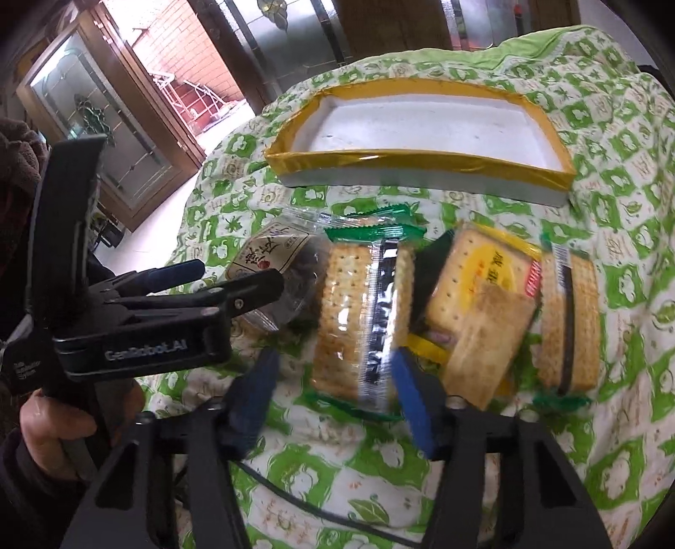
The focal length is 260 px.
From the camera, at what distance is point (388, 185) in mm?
219

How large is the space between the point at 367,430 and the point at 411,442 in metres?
0.027

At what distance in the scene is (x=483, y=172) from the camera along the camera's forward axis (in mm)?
169

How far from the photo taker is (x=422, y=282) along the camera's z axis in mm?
166

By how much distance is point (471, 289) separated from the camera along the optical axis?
5.55 inches

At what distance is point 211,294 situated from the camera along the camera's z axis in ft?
0.335

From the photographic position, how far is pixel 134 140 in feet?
4.082

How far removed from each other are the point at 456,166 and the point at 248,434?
214 millimetres

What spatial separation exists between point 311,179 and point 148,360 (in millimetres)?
219

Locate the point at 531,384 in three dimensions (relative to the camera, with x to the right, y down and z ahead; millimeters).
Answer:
(115, 59, 112)

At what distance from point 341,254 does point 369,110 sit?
0.274 metres

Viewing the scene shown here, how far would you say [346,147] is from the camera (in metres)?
0.274

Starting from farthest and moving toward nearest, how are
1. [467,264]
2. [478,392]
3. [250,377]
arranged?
[467,264]
[478,392]
[250,377]

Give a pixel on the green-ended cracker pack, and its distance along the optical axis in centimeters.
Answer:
(362, 320), 13.4 centimeters

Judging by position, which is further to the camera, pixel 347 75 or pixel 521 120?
pixel 347 75

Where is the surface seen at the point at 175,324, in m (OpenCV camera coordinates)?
(-0.054, 0.014, 0.074)

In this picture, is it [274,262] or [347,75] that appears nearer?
[274,262]

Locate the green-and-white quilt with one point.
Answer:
[633,253]

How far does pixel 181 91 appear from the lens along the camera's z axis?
8.393ft
